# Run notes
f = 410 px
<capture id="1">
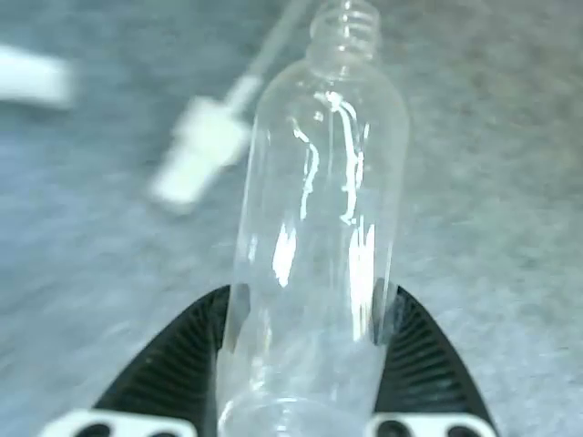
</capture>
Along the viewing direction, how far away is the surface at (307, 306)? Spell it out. Seven inches
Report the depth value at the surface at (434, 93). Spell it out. Seven inches
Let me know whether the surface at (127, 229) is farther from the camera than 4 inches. Yes
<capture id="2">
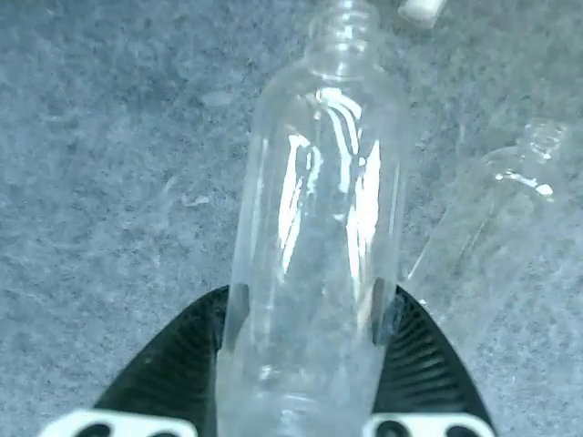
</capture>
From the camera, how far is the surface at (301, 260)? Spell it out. Seven inches
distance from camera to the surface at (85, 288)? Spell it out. Eight inches
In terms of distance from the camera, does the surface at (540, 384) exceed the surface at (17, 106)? Yes
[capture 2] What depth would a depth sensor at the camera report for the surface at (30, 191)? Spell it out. Eight inches
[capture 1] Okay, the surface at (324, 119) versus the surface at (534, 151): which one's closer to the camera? The surface at (324, 119)
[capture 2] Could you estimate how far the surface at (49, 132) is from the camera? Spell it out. Eight inches
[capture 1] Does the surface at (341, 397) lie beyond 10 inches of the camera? No
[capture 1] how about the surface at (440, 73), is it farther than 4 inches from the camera Yes
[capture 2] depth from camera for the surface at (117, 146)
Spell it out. Eight inches
